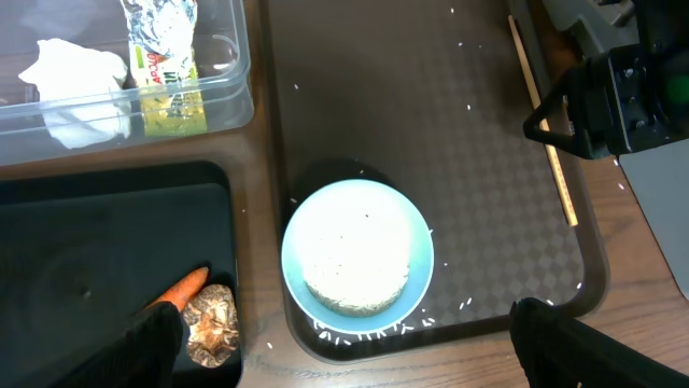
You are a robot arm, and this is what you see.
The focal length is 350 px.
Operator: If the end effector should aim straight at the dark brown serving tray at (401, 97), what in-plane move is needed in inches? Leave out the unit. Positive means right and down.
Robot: 2.2, -0.1
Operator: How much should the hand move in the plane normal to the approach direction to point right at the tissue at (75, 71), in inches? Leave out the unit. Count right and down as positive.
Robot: -9.8, -1.3
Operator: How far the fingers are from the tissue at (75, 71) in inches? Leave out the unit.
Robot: 14.2
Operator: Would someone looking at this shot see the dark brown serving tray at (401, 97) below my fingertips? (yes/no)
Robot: no
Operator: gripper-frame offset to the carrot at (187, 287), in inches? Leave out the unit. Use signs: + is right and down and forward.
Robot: -5.1, 4.7, 5.9
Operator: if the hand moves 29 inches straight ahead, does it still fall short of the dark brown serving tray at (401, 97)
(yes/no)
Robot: no
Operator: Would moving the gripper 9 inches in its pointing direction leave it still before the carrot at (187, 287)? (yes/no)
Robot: no
